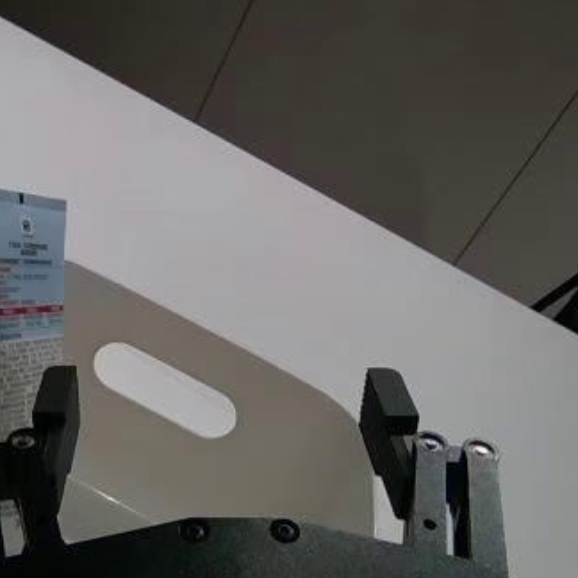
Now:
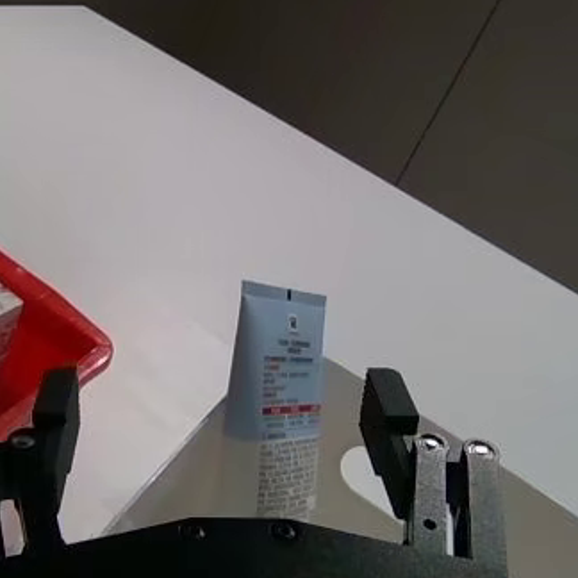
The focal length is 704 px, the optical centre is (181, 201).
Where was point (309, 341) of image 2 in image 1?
[46, 244]
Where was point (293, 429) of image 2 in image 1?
[30, 329]
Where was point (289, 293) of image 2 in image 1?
[22, 196]
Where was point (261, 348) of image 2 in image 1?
out of view
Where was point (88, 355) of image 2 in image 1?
out of view
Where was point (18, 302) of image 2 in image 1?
out of view
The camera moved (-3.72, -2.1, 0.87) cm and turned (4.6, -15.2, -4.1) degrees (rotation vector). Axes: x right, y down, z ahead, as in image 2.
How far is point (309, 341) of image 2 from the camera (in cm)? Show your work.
In image 1: (46, 244)
Lens distortion: small
Without the rotation = (46, 244) rotated by (-4.6, 15.2, 4.1) degrees = (229, 297)
Disparity in x = 229 - 309 = -80 px
Pixels from centre = 229 - 181 = 48 px
Depth = (focal length * move right - pixels from centre * move ahead) / disparity = (704 * (-3.72) - 48 * 0.87) / (-80) = (-2618.88 - 41.76) / (-80) = -2660.64 / (-80) = 33.3 cm
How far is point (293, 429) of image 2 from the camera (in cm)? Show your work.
In image 1: (30, 329)
Lens distortion: small
Without the rotation = (30, 329) rotated by (-4.6, 15.2, 4.1) degrees = (207, 381)
Disparity in x = 207 - 293 = -86 px
Pixels from centre = 207 - 181 = 26 px
Depth = (focal length * move right - pixels from centre * move ahead) / disparity = (704 * (-3.72) - 26 * 0.87) / (-86) = (-2618.88 - 22.62) / (-86) = -2641.5 / (-86) = 30.7 cm
